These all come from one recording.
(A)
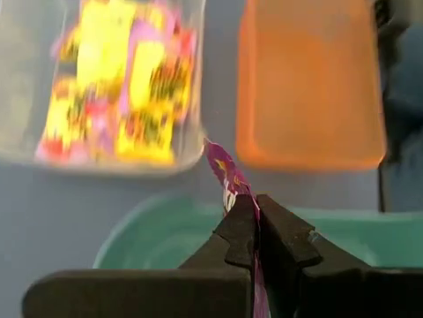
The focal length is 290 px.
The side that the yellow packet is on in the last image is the left.
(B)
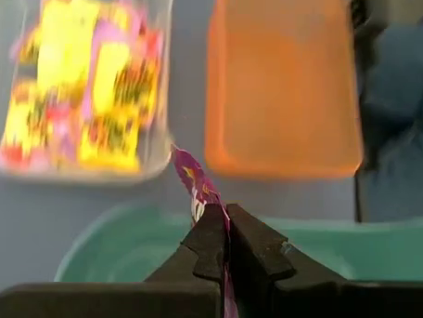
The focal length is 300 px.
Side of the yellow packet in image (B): left.
